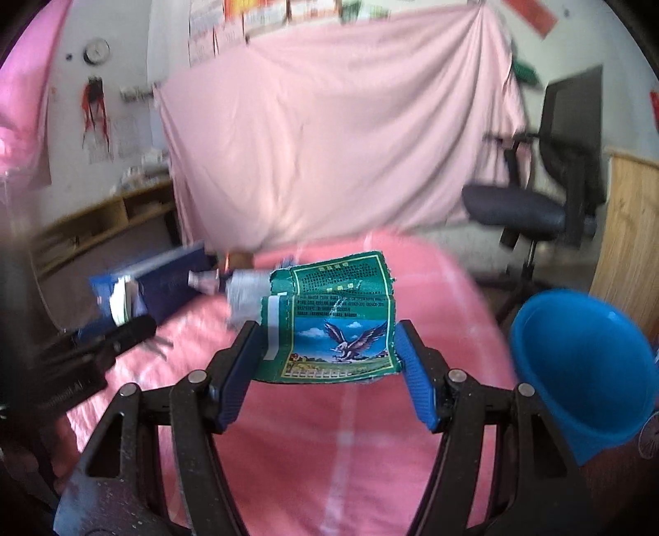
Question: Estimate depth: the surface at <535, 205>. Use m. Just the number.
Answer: 0.515

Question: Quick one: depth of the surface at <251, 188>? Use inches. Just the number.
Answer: 48.1

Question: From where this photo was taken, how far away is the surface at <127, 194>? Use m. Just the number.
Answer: 0.866

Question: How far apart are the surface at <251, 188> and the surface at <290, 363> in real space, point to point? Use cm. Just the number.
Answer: 124.6

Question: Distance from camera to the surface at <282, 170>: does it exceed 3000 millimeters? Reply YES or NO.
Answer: NO

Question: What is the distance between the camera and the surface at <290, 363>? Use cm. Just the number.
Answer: 10.8

